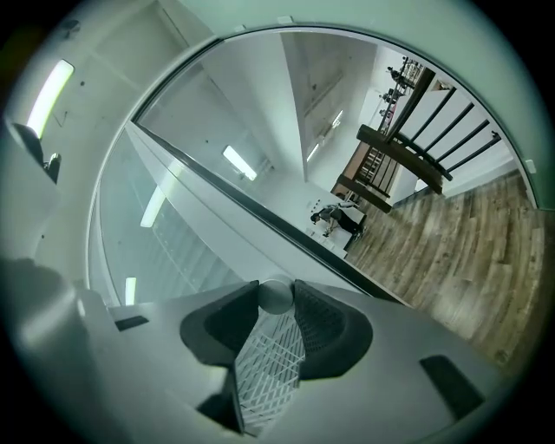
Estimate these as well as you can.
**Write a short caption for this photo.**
Fisheye gripper view of a bright room

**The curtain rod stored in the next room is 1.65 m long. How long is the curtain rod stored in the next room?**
1.65 m

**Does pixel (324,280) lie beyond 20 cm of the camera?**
no

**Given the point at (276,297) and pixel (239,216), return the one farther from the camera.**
pixel (239,216)

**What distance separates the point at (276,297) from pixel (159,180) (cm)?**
25.9 cm

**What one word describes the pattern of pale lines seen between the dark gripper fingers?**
Crisscross

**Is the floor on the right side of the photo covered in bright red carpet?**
No, it has wood-look planks.

